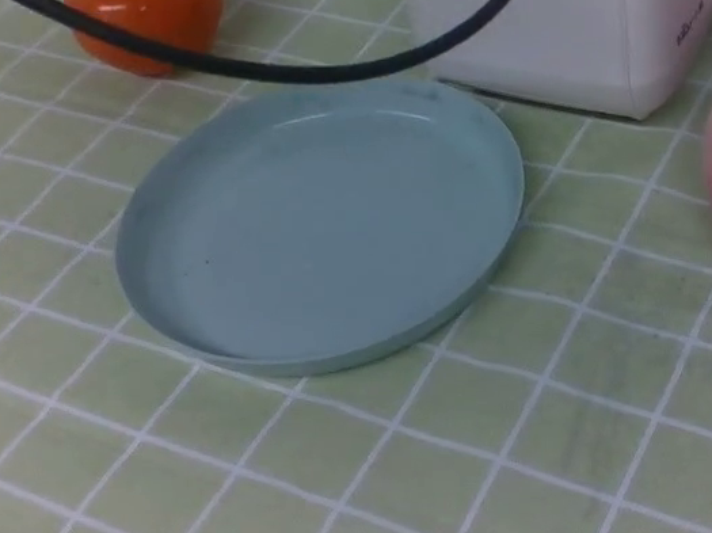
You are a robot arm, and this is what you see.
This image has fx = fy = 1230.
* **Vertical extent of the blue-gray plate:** 0.018 metres
